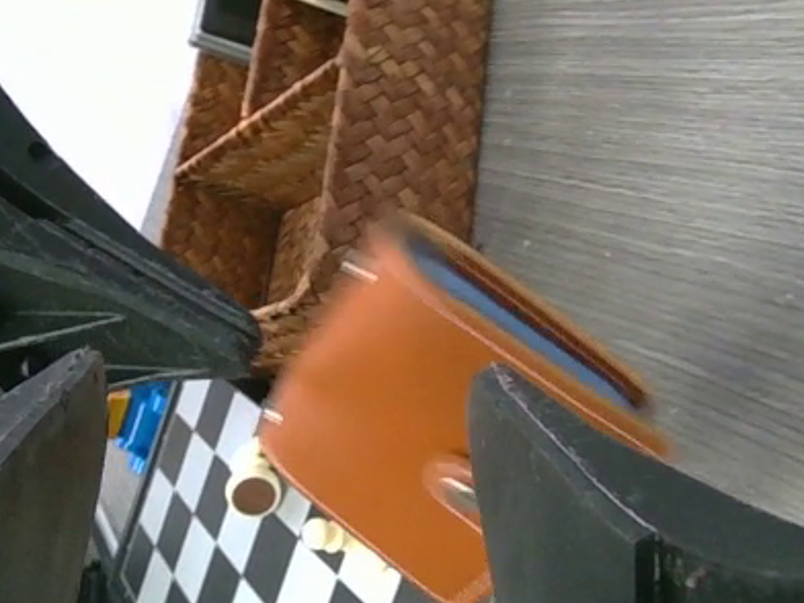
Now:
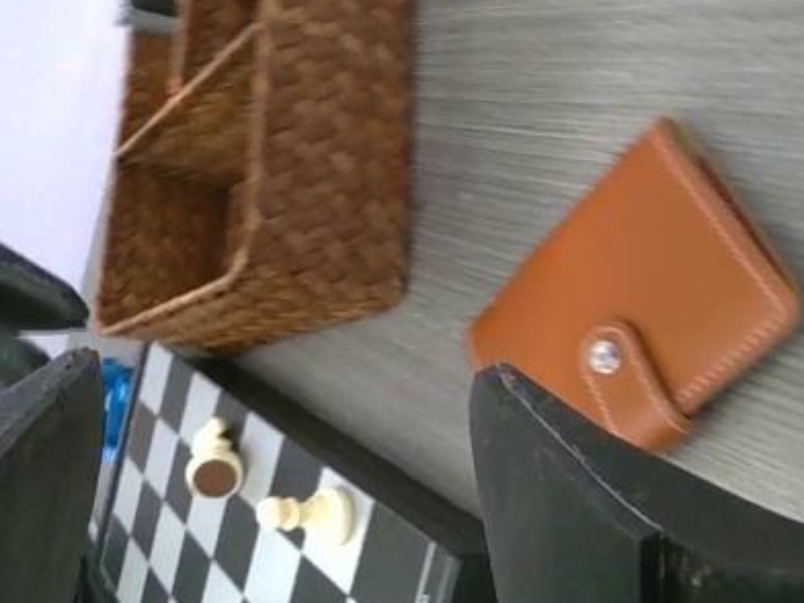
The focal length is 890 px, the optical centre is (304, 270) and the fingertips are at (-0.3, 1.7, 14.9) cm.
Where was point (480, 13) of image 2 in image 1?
[554, 67]
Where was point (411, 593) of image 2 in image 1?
out of view
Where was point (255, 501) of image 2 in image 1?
[292, 522]
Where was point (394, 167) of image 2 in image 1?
[457, 208]
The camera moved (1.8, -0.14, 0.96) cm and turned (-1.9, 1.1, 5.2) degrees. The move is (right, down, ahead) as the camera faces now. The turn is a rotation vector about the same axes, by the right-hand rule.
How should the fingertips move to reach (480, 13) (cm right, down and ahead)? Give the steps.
In image 1: (554, 67)
Lens distortion: small
With the camera's turn undone = (554, 67) rotated by (1.9, -1.1, -5.2) degrees = (517, 16)
Shift in x = 517 - 480 = 37 px
Pixels from centre = 517 - 304 = 213 px
Depth = (focal length * move right - pixels from centre * move ahead) / shift = (890 * 1.8 - 213 * 0.96) / 37 = (1602 - 204.48) / 37 = 1397.52 / 37 = 37.8 cm
Right of the camera = (x - centre x) * depth / focal length = (480 - 304) * 37.8 / 890 = 7.5 cm
Down from the camera = (y - centre y) * depth / focal length = (13 - 270) * 37.8 / 890 = -10.9 cm
Offset = (right, down, depth) - fingertips = (7.5, -10.9, 37.8) - (-0.3, 1.7, 14.9) = (7.8, -12.6, 22.9) cm
Between the fingers? no
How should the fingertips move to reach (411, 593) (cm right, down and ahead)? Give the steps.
In image 1: out of view, so can't triangulate
Depth ≈ 28.5 cm
Right of the camera = (x - centre x) * depth / focal length = (411 - 304) * 28.5 / 890 = 3.4 cm
Down from the camera = (y - centre y) * depth / focal length = (593 - 270) * 28.5 / 890 = 10.3 cm
Offset = (right, down, depth) - fingertips = (3.4, 10.3, 28.5) - (-0.3, 1.7, 14.9) = (3.7, 8.6, 13.6) cm
Between the fingers? no
